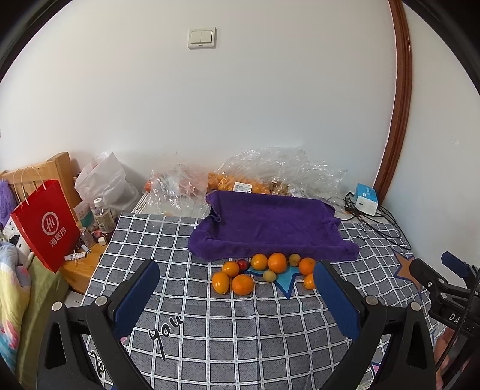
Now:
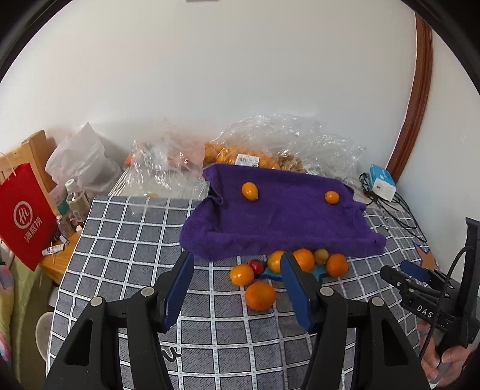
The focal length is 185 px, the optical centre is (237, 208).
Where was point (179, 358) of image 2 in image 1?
[181, 324]
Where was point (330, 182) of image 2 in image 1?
[312, 202]
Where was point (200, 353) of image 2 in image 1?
[197, 321]
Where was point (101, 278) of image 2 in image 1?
[128, 271]
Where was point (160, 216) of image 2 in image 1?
[173, 229]
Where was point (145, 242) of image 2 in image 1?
[162, 247]
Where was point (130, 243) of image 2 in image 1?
[150, 248]
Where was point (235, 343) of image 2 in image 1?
[223, 316]
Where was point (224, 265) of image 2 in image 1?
[219, 264]
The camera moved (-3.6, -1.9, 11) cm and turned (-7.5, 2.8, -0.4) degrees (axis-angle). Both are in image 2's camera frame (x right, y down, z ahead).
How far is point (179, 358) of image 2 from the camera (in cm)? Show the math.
In image 1: (181, 324)
Lens distortion: too large to triangulate
Estimated depth ~ 15.3 cm
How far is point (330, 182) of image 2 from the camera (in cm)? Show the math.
In image 1: (312, 202)
Lens distortion: too large to triangulate
Estimated depth ~ 42.7 cm
